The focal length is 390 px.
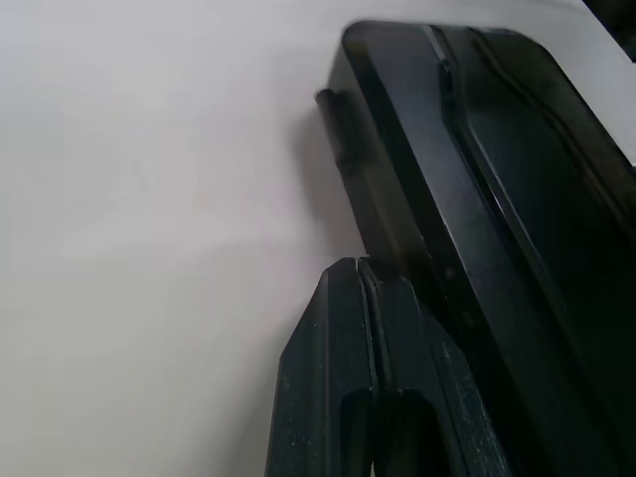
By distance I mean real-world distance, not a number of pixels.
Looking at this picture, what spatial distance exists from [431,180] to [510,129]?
3.5 cm

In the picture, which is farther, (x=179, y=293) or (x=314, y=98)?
(x=314, y=98)

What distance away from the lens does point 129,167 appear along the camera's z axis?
10.5 cm

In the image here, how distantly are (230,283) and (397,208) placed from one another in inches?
1.73

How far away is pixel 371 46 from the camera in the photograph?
0.361ft

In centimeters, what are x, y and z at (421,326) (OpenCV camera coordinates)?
(1.8, 1.5, 6.9)

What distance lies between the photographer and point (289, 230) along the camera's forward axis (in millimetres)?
107

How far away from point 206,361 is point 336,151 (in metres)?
0.067

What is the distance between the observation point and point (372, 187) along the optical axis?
0.338 ft

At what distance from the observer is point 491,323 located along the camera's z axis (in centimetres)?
7.5

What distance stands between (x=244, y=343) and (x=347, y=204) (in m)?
0.050

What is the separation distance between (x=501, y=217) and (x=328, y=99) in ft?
0.196

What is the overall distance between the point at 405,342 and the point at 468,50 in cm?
9.8

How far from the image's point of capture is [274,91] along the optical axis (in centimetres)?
13.2

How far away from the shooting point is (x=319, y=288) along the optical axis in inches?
3.02

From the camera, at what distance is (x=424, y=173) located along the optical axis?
91mm

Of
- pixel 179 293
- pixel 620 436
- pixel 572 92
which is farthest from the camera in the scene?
pixel 572 92

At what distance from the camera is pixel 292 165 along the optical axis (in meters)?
0.119

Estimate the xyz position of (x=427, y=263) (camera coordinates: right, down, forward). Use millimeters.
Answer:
(24, 5, 84)

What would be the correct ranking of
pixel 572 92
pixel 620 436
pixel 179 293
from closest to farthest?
pixel 620 436 → pixel 179 293 → pixel 572 92

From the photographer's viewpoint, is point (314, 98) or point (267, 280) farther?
point (314, 98)

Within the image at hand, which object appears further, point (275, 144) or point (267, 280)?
point (275, 144)

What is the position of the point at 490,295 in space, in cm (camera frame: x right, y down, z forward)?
(3.4, 1.1, 7.8)
